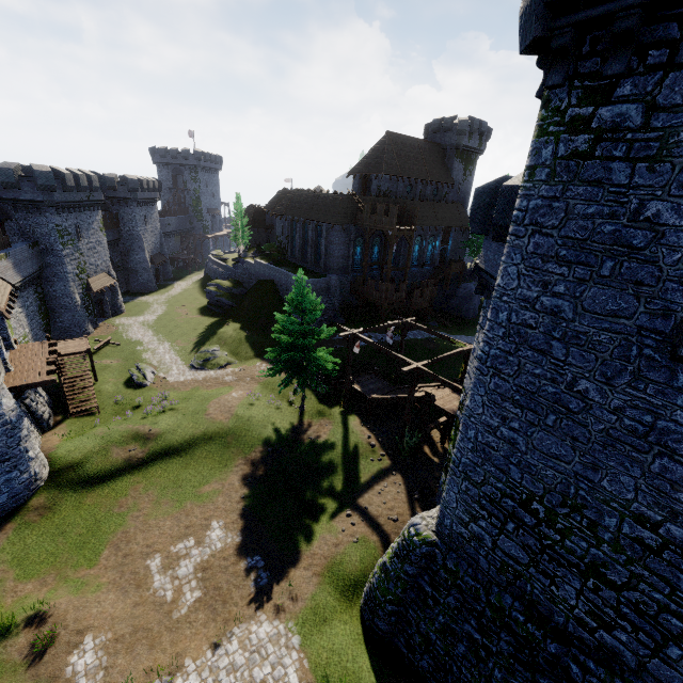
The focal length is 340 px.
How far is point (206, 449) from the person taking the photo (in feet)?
75.9

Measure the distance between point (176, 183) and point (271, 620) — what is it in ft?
281

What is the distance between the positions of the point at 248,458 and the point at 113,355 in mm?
22245

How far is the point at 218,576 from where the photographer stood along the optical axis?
51.1 feet

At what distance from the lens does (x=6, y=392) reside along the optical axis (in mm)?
17188

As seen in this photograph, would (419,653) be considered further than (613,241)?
Yes

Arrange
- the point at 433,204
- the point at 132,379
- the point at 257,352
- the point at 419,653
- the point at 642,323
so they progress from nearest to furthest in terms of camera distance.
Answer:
the point at 642,323
the point at 419,653
the point at 132,379
the point at 257,352
the point at 433,204

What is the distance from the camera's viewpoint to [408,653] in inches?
497

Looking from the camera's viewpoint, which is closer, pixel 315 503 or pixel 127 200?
pixel 315 503

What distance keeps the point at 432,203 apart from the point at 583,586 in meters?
49.4

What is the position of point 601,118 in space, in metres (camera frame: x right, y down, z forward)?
(4.87, -4.17, 6.39)

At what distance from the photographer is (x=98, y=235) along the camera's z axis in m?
42.2

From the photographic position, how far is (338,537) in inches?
683

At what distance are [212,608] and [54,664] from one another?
17.1 feet

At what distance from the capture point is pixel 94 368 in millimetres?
29484

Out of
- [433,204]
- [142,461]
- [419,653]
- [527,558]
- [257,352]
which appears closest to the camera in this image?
[527,558]

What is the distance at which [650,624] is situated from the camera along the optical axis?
7297mm

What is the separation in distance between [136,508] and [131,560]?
348 centimetres

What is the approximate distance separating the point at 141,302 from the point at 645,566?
2297 inches

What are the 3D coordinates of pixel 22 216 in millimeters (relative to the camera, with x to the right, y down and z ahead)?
(-31366, -12347, 33625)

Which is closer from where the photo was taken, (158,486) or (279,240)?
(158,486)

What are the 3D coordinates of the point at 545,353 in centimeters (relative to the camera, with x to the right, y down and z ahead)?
(475, 29, 795)

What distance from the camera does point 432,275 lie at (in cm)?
5238
